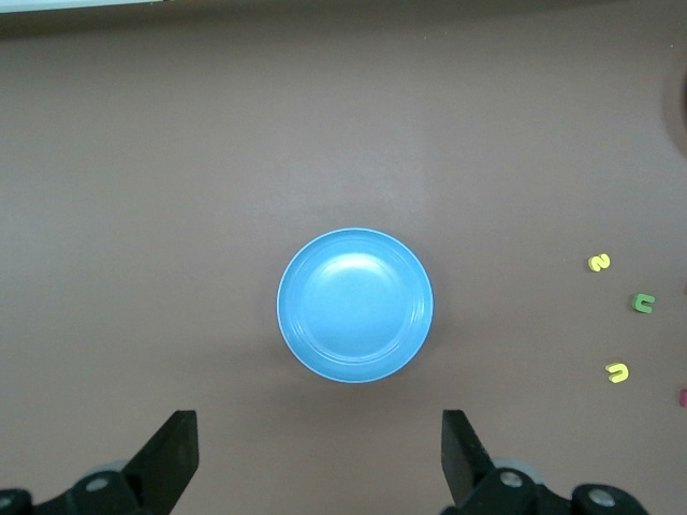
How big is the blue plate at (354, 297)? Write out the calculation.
Physical span ≈ 19.6 cm
Edges: (300, 360), (409, 250)
Span in the image = √((409 - 300)² + (360 - 250)²) = 155 px
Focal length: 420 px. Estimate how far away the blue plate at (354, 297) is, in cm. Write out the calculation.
Distance = focal length × physical span / span in the image = 420 × 19.6 / 155 = 53.1 cm
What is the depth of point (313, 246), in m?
0.530
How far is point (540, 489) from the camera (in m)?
0.102
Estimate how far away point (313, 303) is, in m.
0.540
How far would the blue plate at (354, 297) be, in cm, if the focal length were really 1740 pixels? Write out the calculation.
Distance = focal length × physical span / span in the image = 1740 × 19.6 / 155 = 220.0 cm
